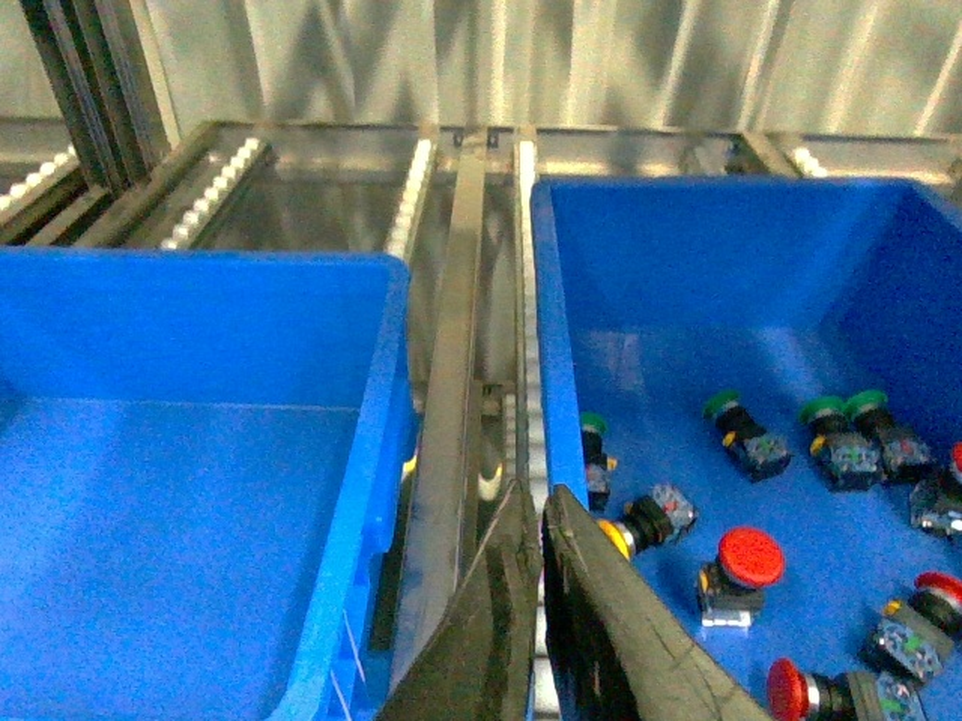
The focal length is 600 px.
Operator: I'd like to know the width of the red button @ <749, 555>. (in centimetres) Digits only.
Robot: 4.1
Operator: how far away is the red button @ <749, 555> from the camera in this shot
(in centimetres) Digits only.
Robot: 38.8
